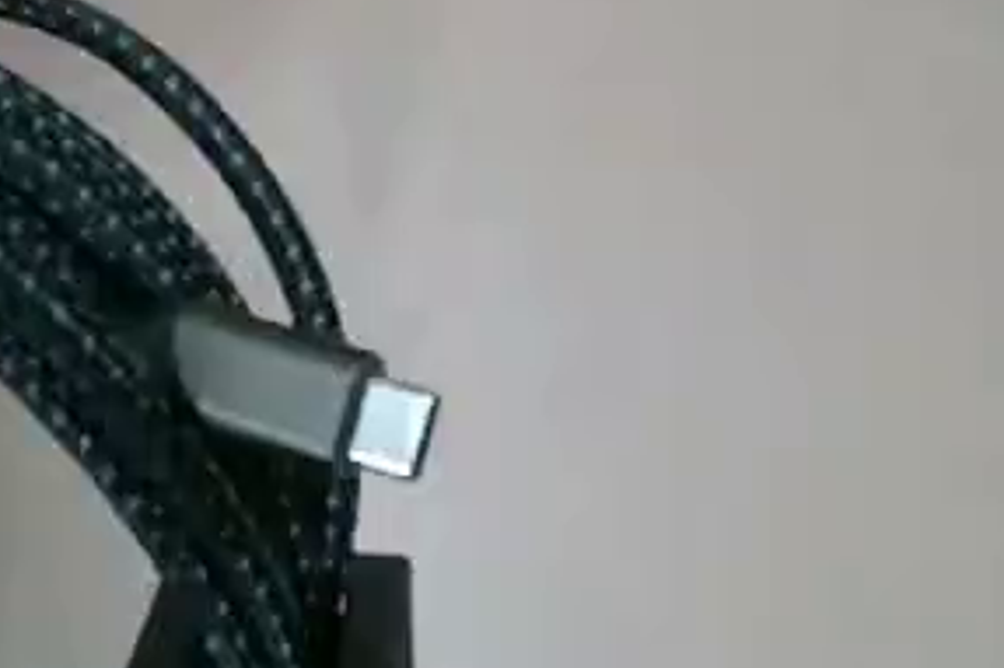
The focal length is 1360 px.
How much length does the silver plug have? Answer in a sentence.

It's about 2.5 cm long.

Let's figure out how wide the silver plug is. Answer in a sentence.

It's about 1.0 cm across.

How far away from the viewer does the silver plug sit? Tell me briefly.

Looks like 12.2 cm.

